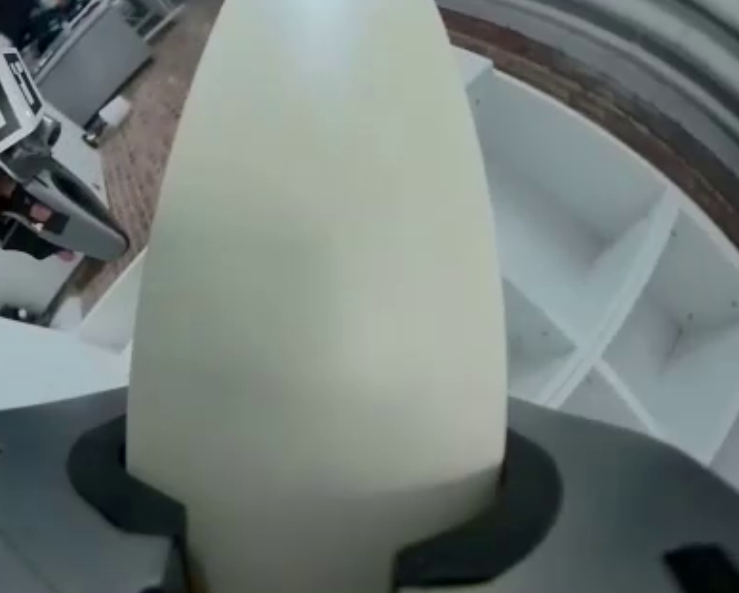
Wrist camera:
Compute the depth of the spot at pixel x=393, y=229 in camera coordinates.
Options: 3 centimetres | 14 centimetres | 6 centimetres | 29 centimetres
6 centimetres
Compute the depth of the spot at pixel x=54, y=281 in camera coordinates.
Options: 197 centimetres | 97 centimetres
97 centimetres
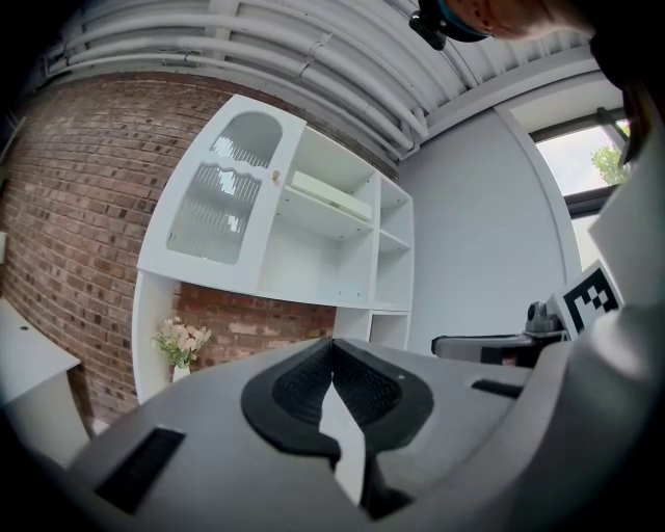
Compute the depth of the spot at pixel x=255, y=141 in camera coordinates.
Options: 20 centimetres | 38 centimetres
38 centimetres
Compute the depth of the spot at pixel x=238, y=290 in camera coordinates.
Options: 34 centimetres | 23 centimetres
34 centimetres
